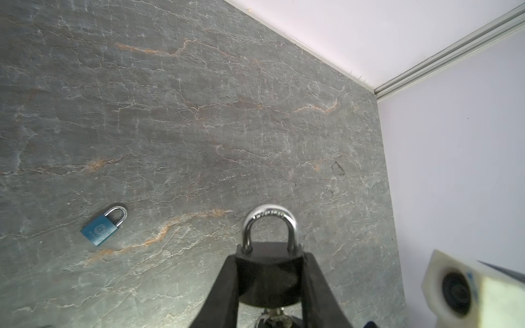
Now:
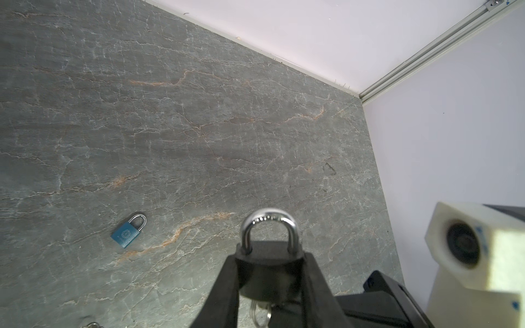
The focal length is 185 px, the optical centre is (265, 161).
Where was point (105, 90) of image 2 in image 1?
[85, 51]
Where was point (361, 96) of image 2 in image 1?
[376, 91]
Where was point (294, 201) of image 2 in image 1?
[298, 201]
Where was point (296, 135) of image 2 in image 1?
[306, 128]
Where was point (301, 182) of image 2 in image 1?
[307, 180]
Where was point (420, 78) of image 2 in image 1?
[445, 77]
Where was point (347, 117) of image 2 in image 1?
[360, 114]
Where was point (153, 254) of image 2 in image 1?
[133, 254]
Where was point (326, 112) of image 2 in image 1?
[339, 105]
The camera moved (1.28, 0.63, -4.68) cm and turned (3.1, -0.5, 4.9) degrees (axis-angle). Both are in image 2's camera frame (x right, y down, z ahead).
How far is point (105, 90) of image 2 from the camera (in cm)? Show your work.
Same point in image 1: (85, 51)
Lens distortion: small, but non-square pixels can throw off triangulation
Depth by eye ≈ 30.4 cm
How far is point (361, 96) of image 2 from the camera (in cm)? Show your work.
Same point in image 1: (376, 91)
Lens distortion: small
Corrected for the turn = (376, 91) rotated by (-3.1, 0.5, -4.9) degrees = (370, 93)
Shift in x = 370 - 361 = 9 px, too small to triangulate
Depth by eye ≈ 73.2 cm
